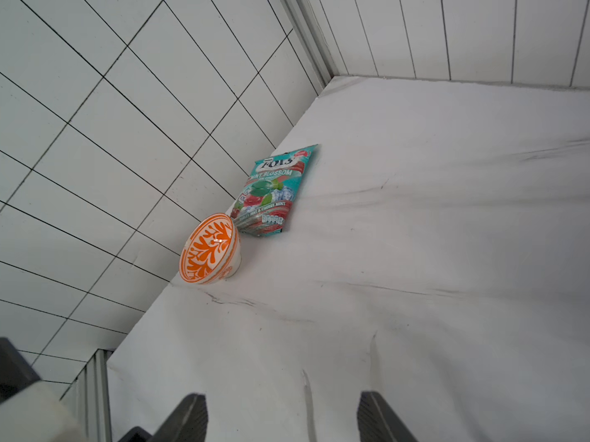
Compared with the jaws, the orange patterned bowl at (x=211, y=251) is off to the left.
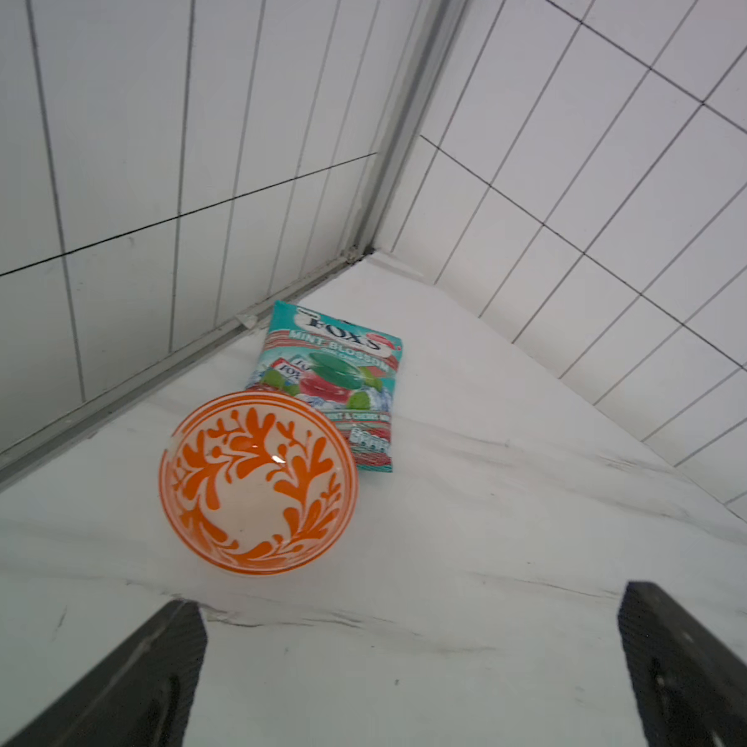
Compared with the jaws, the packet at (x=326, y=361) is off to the left.
